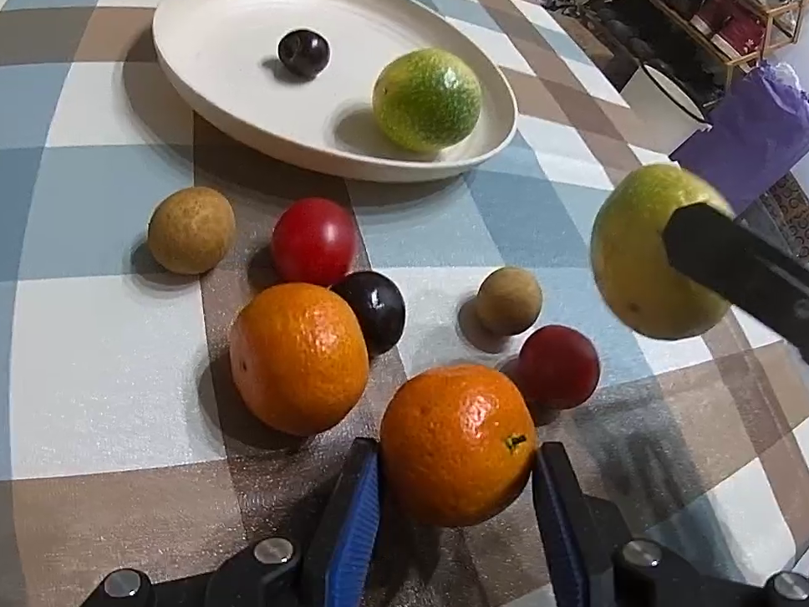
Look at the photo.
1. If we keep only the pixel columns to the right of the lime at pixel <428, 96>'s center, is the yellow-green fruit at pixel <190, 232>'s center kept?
No
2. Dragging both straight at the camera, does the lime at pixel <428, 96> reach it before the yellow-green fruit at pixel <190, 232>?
No
